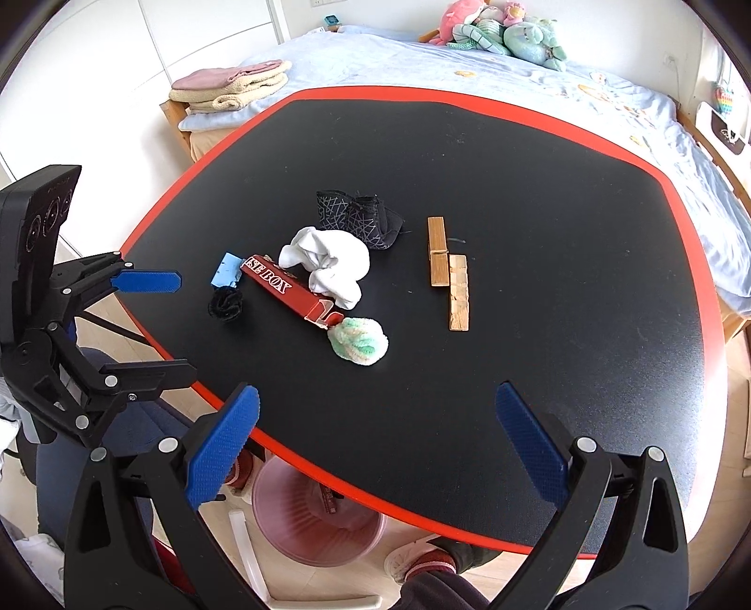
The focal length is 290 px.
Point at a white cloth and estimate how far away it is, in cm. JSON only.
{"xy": [334, 257], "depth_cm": 16.4}
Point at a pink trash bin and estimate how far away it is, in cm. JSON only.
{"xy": [290, 513], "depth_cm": 41.6}
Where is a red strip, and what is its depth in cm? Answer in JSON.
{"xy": [507, 113], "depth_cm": 32.6}
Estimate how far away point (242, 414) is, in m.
0.092
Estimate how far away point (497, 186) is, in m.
0.240
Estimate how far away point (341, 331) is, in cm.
16.8
